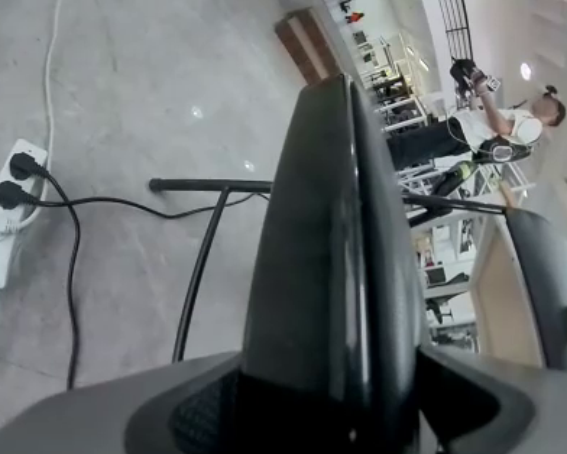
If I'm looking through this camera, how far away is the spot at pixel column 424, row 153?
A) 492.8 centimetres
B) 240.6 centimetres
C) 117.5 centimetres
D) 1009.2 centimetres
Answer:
C) 117.5 centimetres
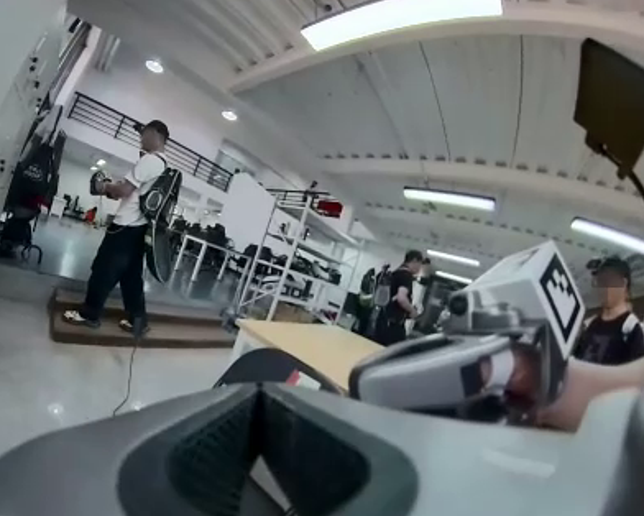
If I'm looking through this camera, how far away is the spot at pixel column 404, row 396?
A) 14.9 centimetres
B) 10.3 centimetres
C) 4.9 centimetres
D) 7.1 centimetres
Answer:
A) 14.9 centimetres
